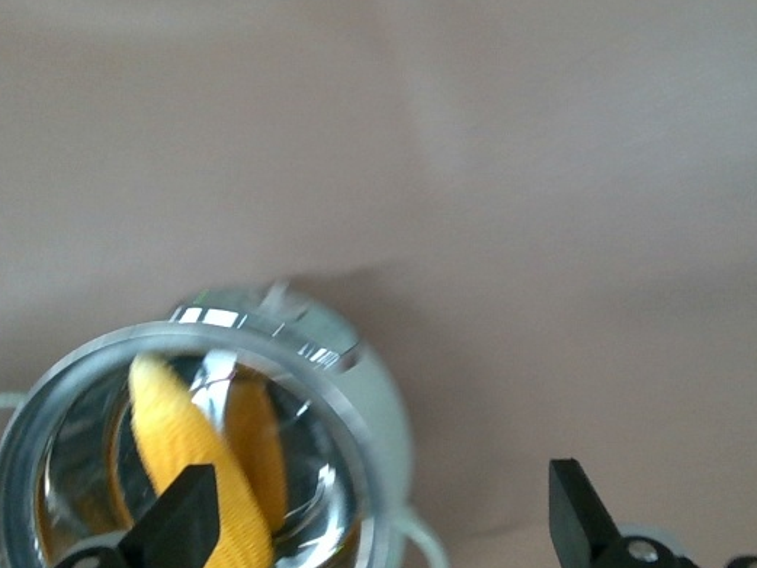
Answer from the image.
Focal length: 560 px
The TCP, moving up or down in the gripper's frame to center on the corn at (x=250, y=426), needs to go 6.3 cm down.
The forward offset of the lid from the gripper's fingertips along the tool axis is 18.3 cm.
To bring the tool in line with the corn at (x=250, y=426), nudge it left.
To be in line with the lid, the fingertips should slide 21.4 cm left.
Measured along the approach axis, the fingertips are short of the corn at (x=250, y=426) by 18.3 cm.
